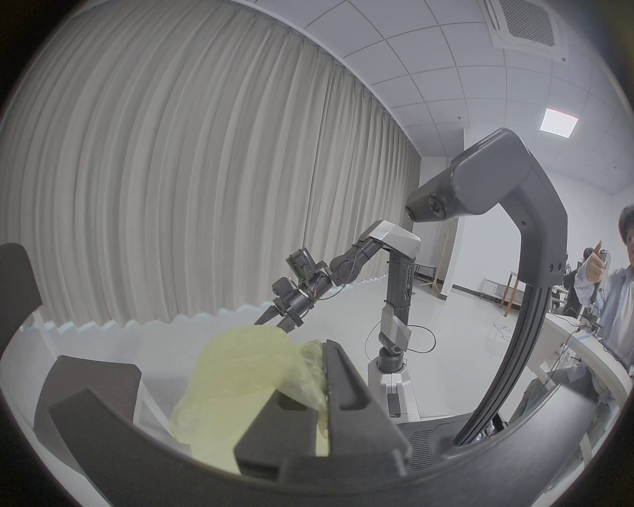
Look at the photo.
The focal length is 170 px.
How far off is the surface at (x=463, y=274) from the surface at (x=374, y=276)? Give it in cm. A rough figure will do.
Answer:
199 centimeters.
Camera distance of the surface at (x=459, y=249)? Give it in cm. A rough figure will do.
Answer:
255 centimeters.
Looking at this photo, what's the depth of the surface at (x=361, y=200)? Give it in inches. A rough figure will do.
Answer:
89 inches.
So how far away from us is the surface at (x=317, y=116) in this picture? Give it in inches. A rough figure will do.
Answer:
56 inches.
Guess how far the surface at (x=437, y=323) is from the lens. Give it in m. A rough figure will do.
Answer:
1.67 meters.
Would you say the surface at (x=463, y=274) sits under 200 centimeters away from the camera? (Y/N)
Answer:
N.
